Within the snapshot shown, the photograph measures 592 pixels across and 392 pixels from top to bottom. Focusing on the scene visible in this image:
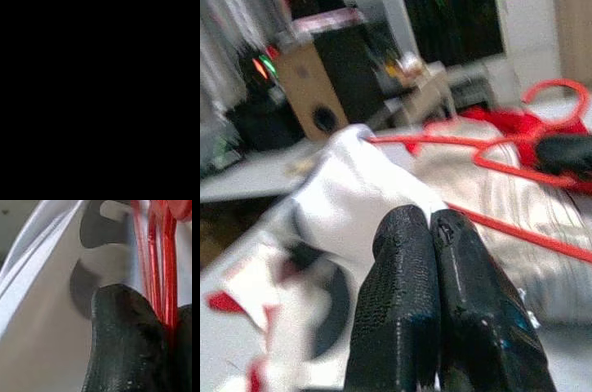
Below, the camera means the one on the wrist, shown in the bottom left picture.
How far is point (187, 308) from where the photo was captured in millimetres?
86

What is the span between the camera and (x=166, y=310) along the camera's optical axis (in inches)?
3.37

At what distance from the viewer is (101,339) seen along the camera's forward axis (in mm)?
73

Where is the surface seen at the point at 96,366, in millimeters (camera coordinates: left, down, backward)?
(0, 12, -69)

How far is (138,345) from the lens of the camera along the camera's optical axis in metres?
0.07

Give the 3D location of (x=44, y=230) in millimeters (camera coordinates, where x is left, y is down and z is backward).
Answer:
(27, -35, -207)

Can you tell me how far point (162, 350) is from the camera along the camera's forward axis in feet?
0.23

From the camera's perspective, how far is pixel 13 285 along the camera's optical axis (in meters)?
0.21

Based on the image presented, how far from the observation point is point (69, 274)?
208mm

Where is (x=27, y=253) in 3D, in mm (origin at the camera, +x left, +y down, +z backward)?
(36, -23, -209)

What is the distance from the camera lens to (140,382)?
62mm

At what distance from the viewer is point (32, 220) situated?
20.9 centimetres
